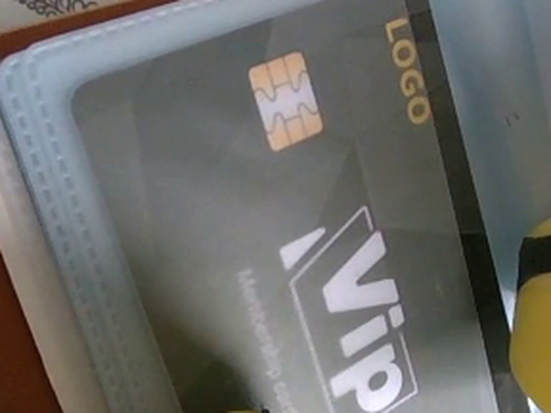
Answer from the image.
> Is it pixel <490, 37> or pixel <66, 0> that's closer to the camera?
When pixel <490, 37> and pixel <66, 0> are compared by distance to the camera, the closer is pixel <66, 0>.
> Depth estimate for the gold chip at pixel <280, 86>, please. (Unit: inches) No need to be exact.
Looking through the camera, the gold chip at pixel <280, 86> is about 4 in away.
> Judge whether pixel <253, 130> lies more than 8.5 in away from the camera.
No
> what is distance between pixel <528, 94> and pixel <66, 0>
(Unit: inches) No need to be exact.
Between pixel <528, 94> and pixel <66, 0>, the distance is 3 in.
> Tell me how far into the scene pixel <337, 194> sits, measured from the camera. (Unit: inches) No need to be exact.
From the lens, pixel <337, 194> is about 4 in away.
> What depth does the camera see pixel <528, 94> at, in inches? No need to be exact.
The z-distance from the camera to pixel <528, 94> is 5 in.
